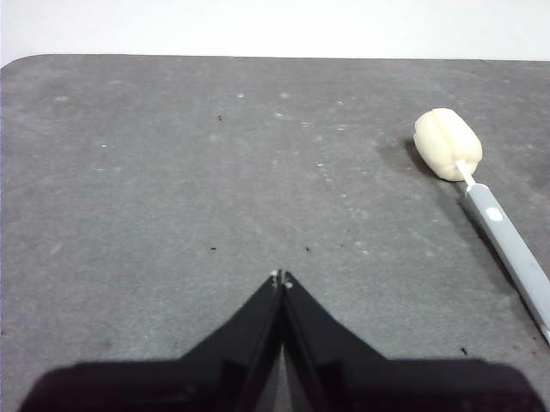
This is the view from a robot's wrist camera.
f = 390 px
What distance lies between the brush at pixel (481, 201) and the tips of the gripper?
0.266 meters.
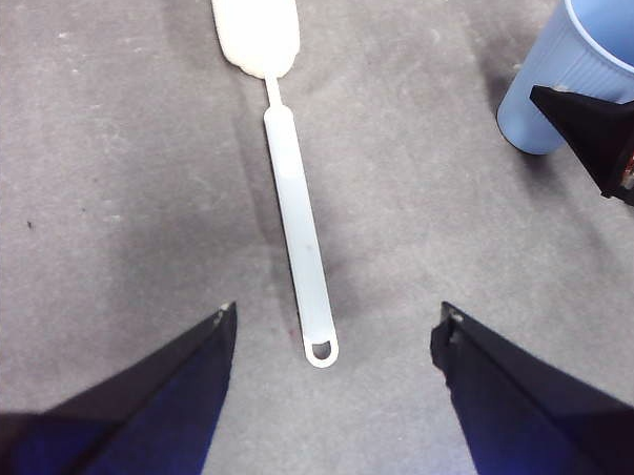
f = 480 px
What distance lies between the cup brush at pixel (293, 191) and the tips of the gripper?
0.180 meters.
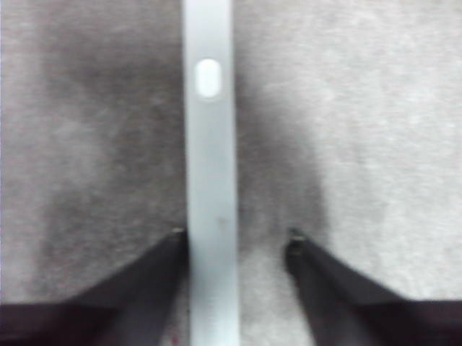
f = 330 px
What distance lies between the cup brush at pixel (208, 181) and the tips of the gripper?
0.029 meters.
